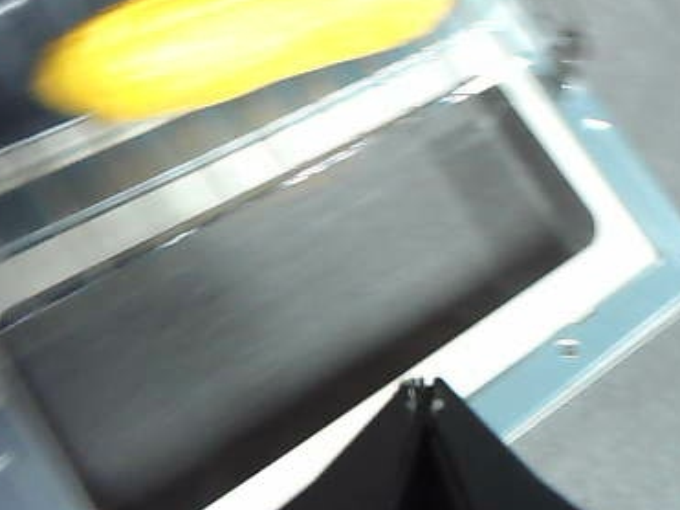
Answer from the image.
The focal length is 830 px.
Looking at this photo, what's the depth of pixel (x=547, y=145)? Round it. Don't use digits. fifteen inches
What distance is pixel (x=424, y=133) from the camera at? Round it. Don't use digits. fifteen inches
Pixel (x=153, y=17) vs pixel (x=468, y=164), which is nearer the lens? pixel (x=153, y=17)
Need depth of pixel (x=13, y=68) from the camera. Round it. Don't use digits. twelve inches
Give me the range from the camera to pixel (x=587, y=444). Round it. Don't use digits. fourteen inches
